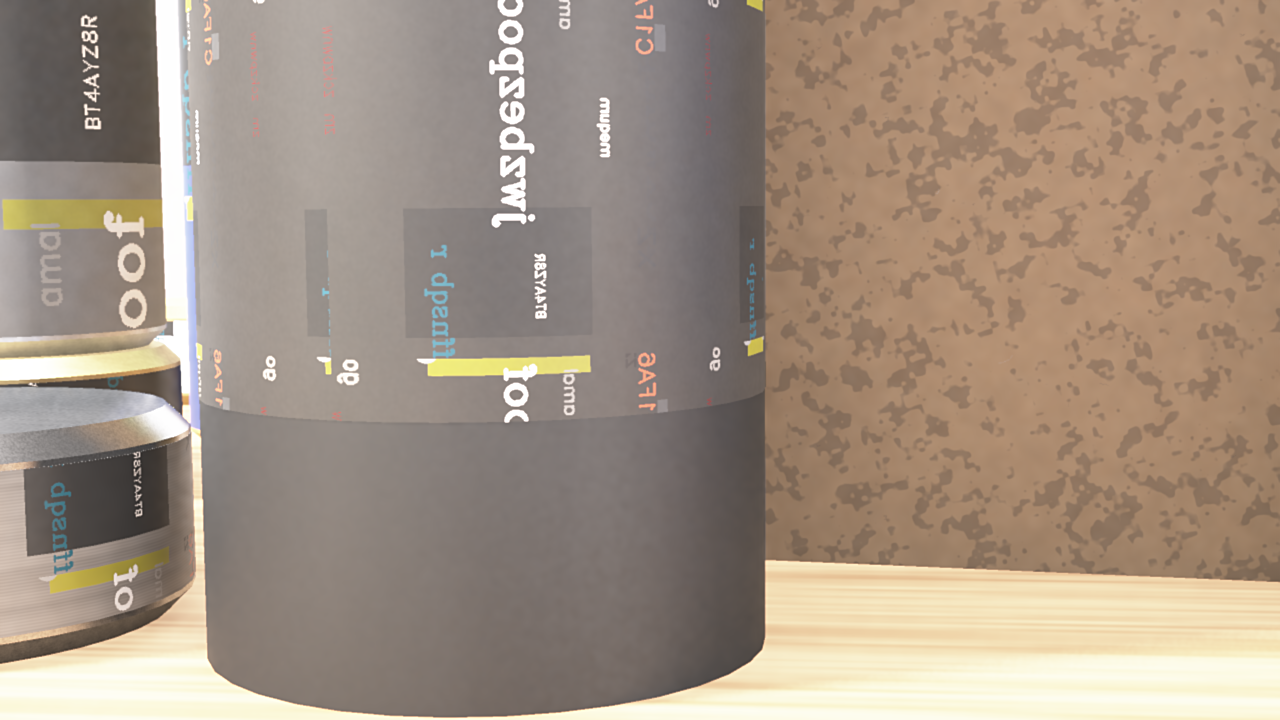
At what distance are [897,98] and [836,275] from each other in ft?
0.11

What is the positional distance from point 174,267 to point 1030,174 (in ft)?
10.36

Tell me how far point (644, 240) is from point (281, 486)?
0.198 feet

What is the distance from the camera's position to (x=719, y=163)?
0.788 ft

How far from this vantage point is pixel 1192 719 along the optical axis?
22.5 cm

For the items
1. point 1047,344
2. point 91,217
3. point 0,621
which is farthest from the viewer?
point 91,217

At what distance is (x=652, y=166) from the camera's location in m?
0.23

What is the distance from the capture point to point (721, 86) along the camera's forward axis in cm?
24.0

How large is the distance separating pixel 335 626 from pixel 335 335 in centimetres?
4.0

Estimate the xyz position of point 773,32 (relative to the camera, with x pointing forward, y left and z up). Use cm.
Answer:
(31.9, -2.5, 6.2)

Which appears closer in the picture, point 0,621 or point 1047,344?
point 0,621

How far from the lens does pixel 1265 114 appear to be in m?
0.30

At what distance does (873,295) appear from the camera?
319 mm

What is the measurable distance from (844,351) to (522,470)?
11.1cm

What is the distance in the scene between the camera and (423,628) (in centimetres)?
22.8

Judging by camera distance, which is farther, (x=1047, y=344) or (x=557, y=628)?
(x=1047, y=344)

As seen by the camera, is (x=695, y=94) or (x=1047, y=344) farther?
(x=1047, y=344)

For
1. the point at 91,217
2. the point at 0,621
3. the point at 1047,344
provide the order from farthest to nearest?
1. the point at 91,217
2. the point at 1047,344
3. the point at 0,621

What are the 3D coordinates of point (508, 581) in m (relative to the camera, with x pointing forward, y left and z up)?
(0.227, 0.018, -0.030)

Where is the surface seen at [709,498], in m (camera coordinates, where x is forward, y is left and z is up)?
(0.242, -0.010, -0.020)

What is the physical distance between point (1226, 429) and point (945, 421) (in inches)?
1.97

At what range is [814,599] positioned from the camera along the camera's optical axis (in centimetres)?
29.6

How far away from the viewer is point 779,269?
1.060 ft
